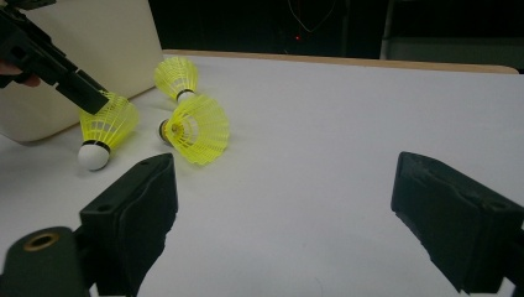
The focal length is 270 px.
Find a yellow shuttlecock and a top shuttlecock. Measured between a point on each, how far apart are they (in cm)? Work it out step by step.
Yellow shuttlecock: pixel (106, 126), depth ≈ 28.2 cm
Top shuttlecock: pixel (176, 71), depth ≈ 37.0 cm
Offset in the image plane ≈ 9.5 cm
Depth offset = 37.0 − 28.2 = 8.8 cm
Distance = √(offset in the image plane² + depth offset²) = √(9.5² + 8.8²) = 12.9 cm
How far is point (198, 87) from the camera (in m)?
0.437
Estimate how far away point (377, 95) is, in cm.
34.0
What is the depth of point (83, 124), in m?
0.282
